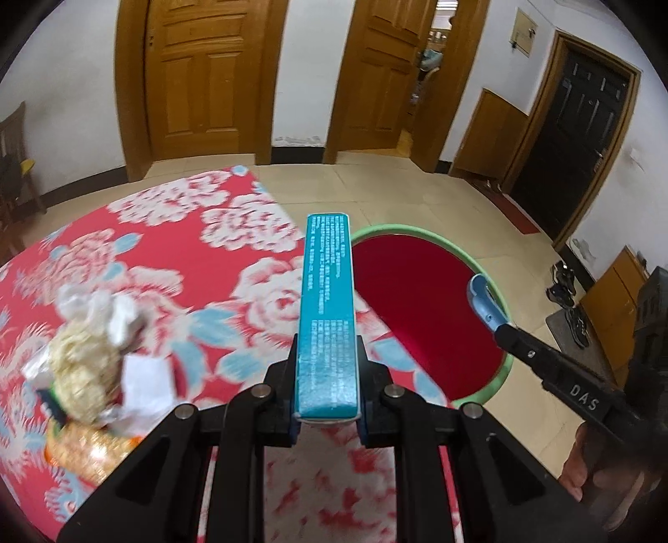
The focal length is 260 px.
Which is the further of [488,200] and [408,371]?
[488,200]

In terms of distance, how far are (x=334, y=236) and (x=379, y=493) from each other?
0.156m

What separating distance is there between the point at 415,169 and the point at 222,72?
5.329 feet

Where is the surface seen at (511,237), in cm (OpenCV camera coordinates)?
(130.9, -28.6, 151.4)

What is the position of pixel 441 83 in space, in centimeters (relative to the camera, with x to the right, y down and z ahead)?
(85.1, -148.8, 142.7)

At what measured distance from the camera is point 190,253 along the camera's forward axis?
220mm

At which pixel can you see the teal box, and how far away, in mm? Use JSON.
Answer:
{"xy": [328, 309], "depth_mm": 92}

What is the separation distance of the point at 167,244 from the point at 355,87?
6.093 feet

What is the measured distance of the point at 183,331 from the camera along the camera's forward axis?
16.8 cm

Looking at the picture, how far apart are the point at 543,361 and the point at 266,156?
1.682 m

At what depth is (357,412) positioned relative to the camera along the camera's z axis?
0.229 ft

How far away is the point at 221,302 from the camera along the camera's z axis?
0.192m

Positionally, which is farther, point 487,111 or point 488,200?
point 488,200

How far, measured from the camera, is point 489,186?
2.023m

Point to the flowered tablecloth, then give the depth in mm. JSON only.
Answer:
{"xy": [175, 259], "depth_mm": 212}

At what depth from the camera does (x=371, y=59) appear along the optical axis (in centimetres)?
133.0

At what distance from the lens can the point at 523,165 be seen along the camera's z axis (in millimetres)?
1892

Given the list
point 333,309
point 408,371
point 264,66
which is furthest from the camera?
point 264,66

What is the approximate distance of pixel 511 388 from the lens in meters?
0.742

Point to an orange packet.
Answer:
(84, 447)
